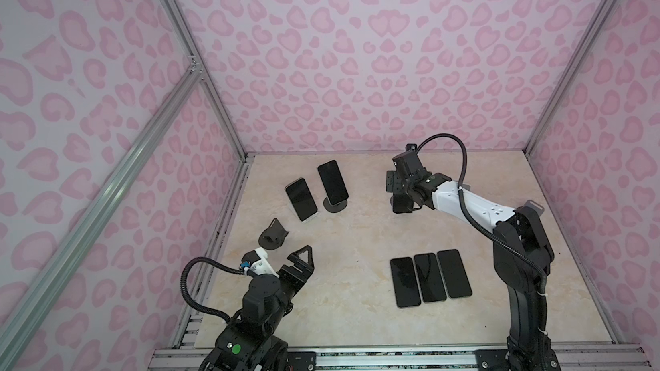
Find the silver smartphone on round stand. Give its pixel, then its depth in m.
(333, 183), 0.987 m
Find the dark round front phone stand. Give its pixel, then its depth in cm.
(273, 238), 92.2 cm
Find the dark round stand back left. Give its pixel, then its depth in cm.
(335, 208), 104.9 cm
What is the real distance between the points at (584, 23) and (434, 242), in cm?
79.2
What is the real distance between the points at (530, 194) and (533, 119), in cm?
29.5
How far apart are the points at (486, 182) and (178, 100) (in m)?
1.041
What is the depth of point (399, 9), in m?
0.863
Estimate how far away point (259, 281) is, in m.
0.577
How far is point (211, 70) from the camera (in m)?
0.975
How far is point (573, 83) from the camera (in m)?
0.998
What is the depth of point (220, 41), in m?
0.907
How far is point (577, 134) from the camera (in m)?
0.999
